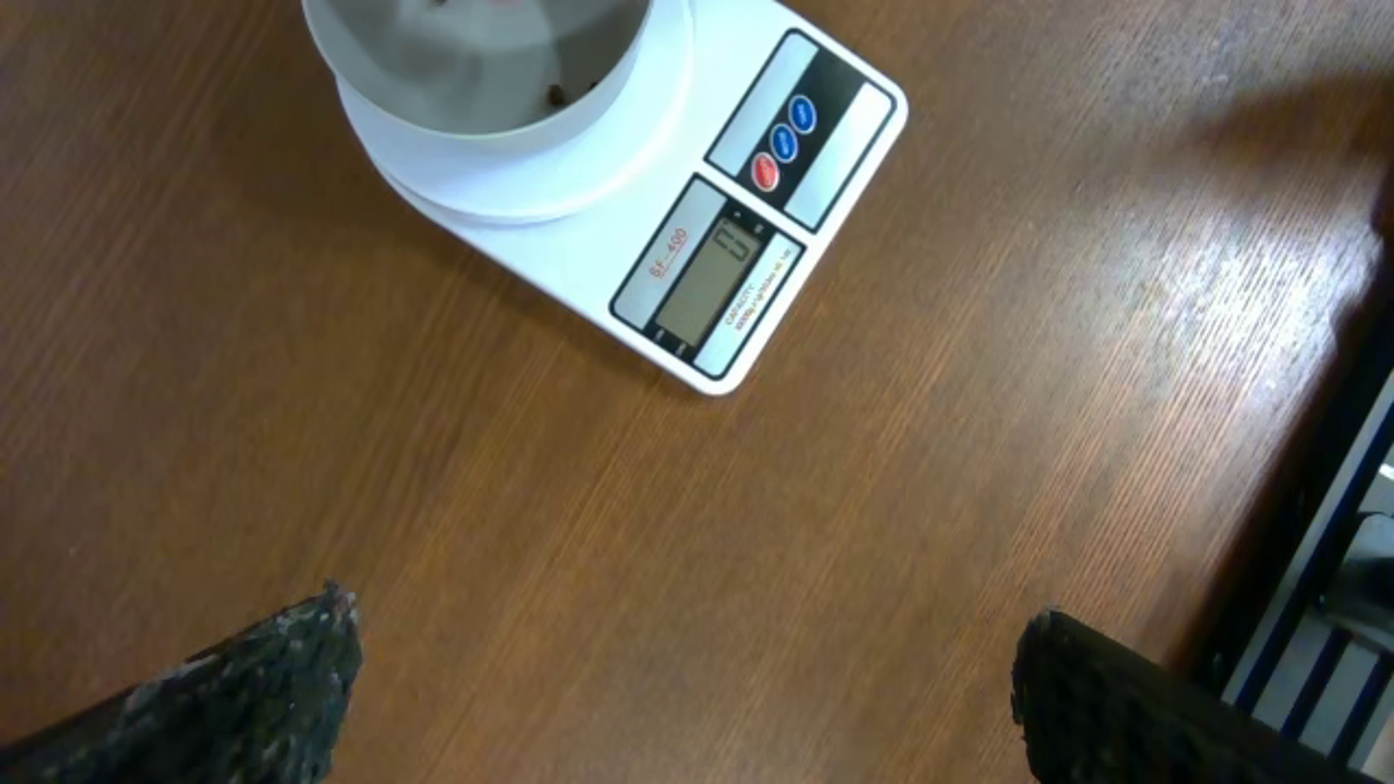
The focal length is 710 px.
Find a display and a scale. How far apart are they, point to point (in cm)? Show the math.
Display: pixel (724, 260), depth: about 29.2 cm
Scale: pixel (665, 218), depth: about 28.9 cm
Difference in the image plane: about 2.9 cm
Depth difference = 29.2 - 28.9 = 0.3 cm
Total distance = sqrt(difference in the image plane^2 + depth difference^2) = sqrt(2.9^2 + 0.3^2) = 2.9 cm
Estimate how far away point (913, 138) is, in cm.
31.1
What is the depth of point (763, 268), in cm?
29.3
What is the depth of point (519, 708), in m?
0.302
